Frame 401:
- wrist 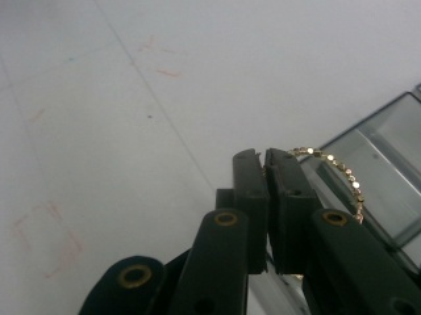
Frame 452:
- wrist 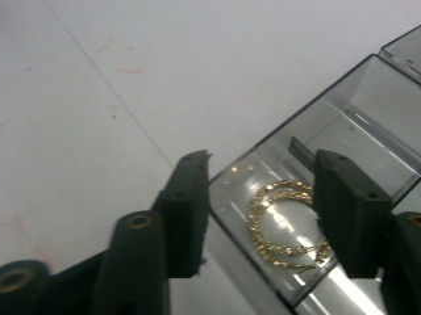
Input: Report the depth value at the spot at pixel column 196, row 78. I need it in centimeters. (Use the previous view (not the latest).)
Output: 22.7 centimetres
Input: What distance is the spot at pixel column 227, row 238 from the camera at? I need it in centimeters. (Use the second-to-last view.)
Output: 6.4 centimetres
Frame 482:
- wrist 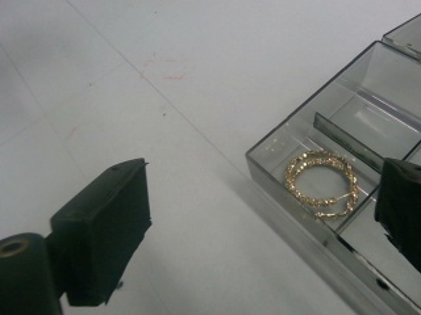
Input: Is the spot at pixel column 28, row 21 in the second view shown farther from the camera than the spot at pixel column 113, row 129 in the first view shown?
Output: Yes
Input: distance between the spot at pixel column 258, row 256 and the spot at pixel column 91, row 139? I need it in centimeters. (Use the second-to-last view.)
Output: 13.4 centimetres
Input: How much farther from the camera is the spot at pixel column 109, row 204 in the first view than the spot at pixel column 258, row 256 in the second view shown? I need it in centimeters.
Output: 3.8 centimetres
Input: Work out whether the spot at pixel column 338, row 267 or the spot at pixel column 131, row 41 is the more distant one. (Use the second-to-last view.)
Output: The spot at pixel column 131, row 41
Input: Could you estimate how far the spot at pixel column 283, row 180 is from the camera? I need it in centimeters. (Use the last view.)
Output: 19.2 centimetres
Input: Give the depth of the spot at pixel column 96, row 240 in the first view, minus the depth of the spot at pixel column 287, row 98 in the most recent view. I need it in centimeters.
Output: -4.8 centimetres
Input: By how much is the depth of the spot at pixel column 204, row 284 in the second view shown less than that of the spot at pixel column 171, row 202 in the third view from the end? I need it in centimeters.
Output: 3.4 centimetres
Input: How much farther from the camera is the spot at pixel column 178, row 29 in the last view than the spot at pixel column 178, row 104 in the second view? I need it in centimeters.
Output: 9.6 centimetres
